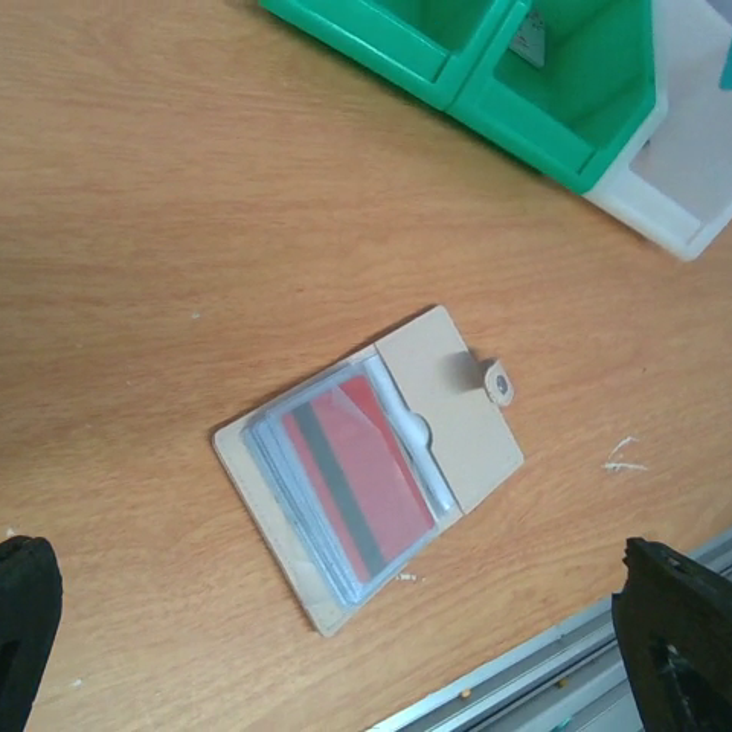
Is the card holder near (369,458) currently to the right of your hand? Yes or no?
Answer:
yes
fingertips short of the card holder near (369,458) after moving the gripper 4 in forward? Yes or no?
Answer:
yes
